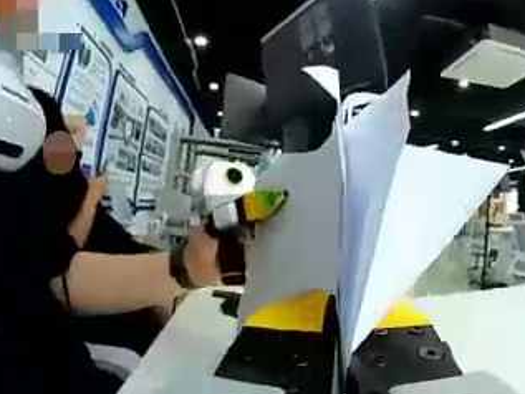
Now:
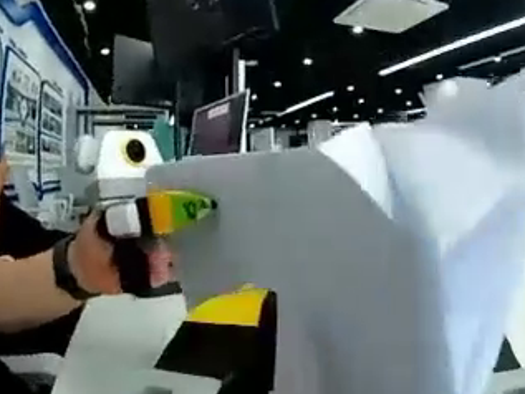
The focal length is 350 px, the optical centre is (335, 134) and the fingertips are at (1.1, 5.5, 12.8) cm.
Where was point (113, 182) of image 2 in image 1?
[214, 198]
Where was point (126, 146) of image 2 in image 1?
[226, 173]
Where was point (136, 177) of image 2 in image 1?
[232, 194]
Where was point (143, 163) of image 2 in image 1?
[239, 184]
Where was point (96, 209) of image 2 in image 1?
[200, 218]
